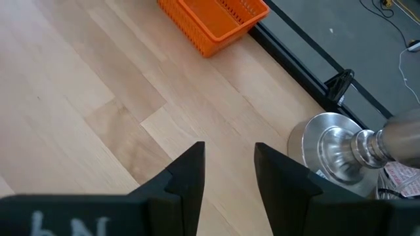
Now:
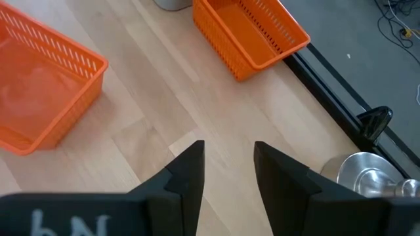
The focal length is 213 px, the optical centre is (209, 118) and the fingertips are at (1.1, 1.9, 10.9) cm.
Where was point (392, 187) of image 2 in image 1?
[349, 140]
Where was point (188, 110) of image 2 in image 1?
[156, 88]
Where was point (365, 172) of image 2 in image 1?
[328, 130]
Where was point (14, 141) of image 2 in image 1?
out of view
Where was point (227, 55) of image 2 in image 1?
[190, 32]
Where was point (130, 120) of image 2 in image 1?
[101, 101]
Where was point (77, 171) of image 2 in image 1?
[52, 151]
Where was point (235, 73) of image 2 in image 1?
[200, 49]
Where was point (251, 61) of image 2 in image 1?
[210, 34]
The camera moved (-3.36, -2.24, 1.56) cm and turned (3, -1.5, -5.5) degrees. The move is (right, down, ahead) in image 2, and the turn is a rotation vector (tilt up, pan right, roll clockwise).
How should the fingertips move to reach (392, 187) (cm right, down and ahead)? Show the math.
In image 1: (349, 140)
Lens distortion: small
With the camera's turn undone = (349, 140) rotated by (-3, 1.5, 5.5) degrees = (355, 166)
Disparity in x = 355 - 392 = -37 px
Pixels from centre = 355 - 209 = 146 px
Depth = (focal length * move right - pixels from centre * move ahead) / disparity = (213 * (-3.36) - 146 * 1.56) / (-37) = (-715.68 - 227.76) / (-37) = -943.44 / (-37) = 25.5 cm
Right of the camera ~ 22.3 cm
Down from the camera ~ 8.5 cm
Offset = (right, down, depth) - fingertips = (22.3, 8.5, 25.5) - (1.1, 1.9, 10.9) = (21.2, 6.6, 14.6) cm
If I closed now, would that point be between the fingertips? no
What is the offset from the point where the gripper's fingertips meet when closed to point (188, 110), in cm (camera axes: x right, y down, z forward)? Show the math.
In image 1: (156, 88)
Lens distortion: small
With the camera's turn undone = (156, 88) rotated by (-3, 1.5, 5.5) degrees = (165, 95)
Disparity in x = 165 - 188 = -23 px
Pixels from centre = 165 - 209 = -44 px
Depth = (focal length * move right - pixels from centre * move ahead) / disparity = (213 * (-3.36) - (-44) * 1.56) / (-23) = (-715.68 - (-68.64)) / (-23) = -647.04 / (-23) = 28.1 cm
Right of the camera = (x - centre x) * depth / focal length = (188 - 209) * 28.1 / 213 = -2.8 cm
Down from the camera = (y - centre y) * depth / focal length = (110 - 118) * 28.1 / 213 = -1.1 cm
Offset = (right, down, depth) - fingertips = (-2.8, -1.1, 28.1) - (1.1, 1.9, 10.9) = (-3.9, -3.0, 17.2) cm
If I closed now, would that point be between the fingertips? no
